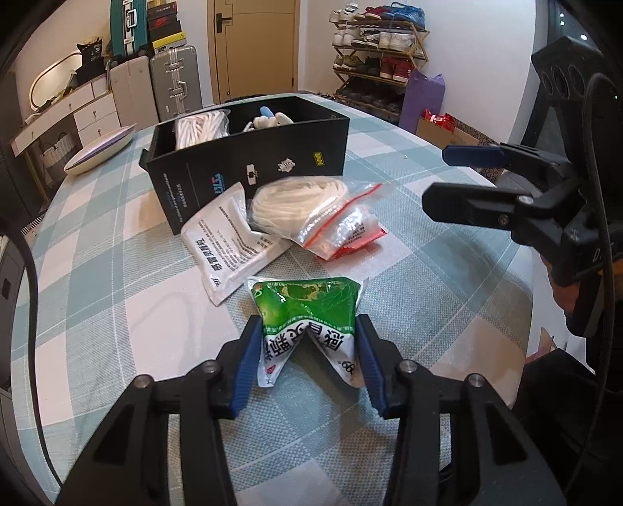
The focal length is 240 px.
Out of the spot at <146, 384> and the open black box @ <253, 160>, which is closer in? Answer: The spot at <146, 384>.
does the camera sit more than 50 centimetres from the spot at <436, 108>
Write 1 for yes and 0 for no. Answer: 1
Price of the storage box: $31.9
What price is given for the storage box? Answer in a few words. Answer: $31.9
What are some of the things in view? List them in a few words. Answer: packets, open box, table, suitcases, shoe rack, door
In this image, is the white printed pouch @ <230, 241> over 14 centimetres away from the camera? Write 1 for yes and 0 for no. Answer: 1
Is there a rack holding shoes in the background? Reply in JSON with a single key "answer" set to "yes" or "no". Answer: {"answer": "yes"}
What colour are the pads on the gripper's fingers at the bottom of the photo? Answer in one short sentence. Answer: The pads are dark blue.
From where the camera is, is the red-edged zip bag @ <347, 230> the more distant one compared to the spot at <404, 105>? Write 1 for yes and 0 for no. Answer: 0
